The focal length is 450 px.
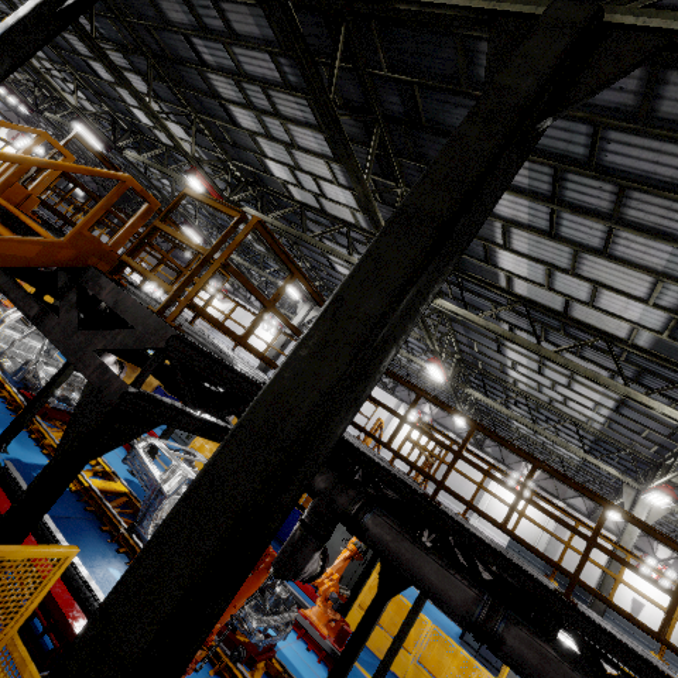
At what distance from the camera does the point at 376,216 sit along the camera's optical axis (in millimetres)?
9105

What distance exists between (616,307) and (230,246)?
25.0 feet

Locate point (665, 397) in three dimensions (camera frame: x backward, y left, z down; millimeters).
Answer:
(-10220, -7793, 1359)

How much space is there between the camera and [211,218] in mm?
24536

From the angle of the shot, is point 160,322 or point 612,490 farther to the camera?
point 612,490

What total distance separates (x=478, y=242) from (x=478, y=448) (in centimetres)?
2378

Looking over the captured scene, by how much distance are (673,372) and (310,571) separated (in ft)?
27.3

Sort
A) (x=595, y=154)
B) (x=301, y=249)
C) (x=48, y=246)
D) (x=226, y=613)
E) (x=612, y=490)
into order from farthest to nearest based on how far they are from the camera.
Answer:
(x=612, y=490) → (x=301, y=249) → (x=226, y=613) → (x=595, y=154) → (x=48, y=246)

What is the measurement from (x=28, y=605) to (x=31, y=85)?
1143 inches

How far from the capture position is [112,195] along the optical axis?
16.1 ft

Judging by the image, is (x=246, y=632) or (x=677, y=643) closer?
(x=246, y=632)

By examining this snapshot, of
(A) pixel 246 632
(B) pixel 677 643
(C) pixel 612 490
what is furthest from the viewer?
(B) pixel 677 643

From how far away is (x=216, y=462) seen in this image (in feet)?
8.71

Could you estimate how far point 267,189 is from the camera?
1502 centimetres

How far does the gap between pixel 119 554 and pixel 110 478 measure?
9.27 ft

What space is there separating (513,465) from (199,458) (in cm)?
2443

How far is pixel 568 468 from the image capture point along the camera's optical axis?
78.0 feet

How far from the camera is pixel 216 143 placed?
46.5ft

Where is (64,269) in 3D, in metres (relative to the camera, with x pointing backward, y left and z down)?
(-5.23, 2.98, -0.81)

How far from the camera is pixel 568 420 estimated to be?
16741 mm

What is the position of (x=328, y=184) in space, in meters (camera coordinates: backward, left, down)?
(-11.88, 0.25, -4.22)

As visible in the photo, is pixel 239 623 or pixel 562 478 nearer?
pixel 562 478

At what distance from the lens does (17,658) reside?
416 centimetres
